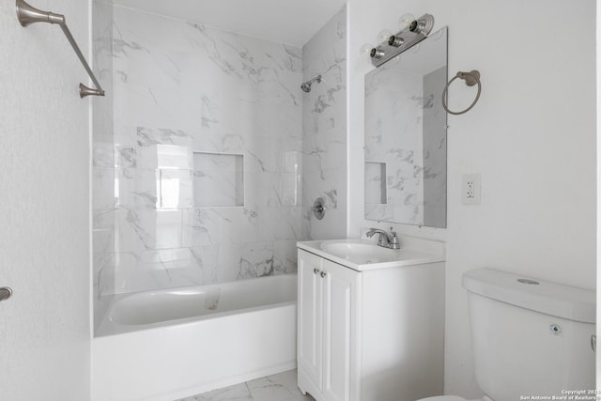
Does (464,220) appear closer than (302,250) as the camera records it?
Yes

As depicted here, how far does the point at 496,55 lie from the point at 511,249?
77 cm

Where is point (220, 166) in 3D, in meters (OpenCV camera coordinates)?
(-0.70, -0.29, 2.58)

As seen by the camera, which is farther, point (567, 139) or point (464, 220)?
point (464, 220)

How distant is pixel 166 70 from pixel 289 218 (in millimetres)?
1591

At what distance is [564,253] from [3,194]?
1594mm

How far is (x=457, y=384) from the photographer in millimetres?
1345

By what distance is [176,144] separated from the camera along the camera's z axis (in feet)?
7.79

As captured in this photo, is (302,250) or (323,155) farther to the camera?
(323,155)

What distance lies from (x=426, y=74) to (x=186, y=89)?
1818 millimetres

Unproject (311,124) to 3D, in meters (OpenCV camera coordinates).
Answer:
(0.10, -0.68, 2.67)

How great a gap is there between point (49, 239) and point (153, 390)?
3.83 ft

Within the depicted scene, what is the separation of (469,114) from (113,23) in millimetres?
2461

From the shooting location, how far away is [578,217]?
37.2 inches

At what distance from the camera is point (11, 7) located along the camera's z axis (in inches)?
27.8

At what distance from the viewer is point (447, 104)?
4.60ft

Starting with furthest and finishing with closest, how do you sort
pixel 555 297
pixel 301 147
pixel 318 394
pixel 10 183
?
pixel 301 147, pixel 318 394, pixel 555 297, pixel 10 183

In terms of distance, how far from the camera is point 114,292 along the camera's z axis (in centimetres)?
219

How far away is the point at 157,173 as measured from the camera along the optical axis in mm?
2318

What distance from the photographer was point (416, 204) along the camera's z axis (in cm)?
159

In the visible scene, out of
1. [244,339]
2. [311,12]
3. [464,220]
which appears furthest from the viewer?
[311,12]

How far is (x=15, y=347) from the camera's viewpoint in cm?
74

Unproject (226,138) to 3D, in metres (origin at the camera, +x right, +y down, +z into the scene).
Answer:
(-0.63, -0.53, 2.56)
